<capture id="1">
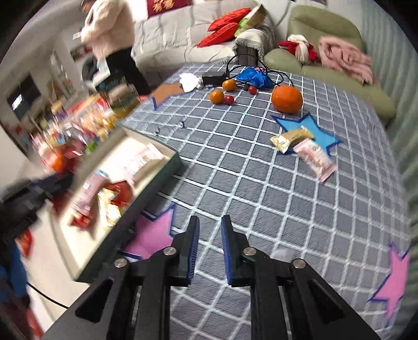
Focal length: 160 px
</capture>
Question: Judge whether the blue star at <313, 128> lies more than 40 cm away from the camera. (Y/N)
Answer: N

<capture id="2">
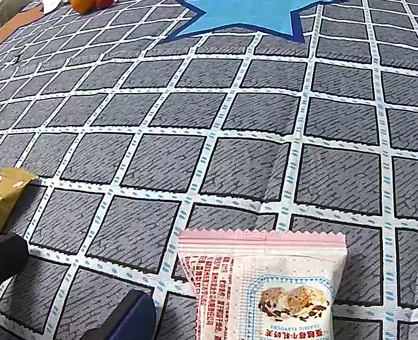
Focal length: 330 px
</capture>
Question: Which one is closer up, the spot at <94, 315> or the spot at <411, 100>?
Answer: The spot at <94, 315>

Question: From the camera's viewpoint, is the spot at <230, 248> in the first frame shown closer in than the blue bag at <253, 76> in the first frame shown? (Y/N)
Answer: Y

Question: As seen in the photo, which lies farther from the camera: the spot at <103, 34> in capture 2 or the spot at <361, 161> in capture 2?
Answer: The spot at <103, 34> in capture 2

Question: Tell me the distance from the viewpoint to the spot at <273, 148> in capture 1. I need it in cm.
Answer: 26.7 cm

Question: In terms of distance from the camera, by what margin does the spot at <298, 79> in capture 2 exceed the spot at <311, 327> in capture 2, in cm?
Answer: 10.6 cm

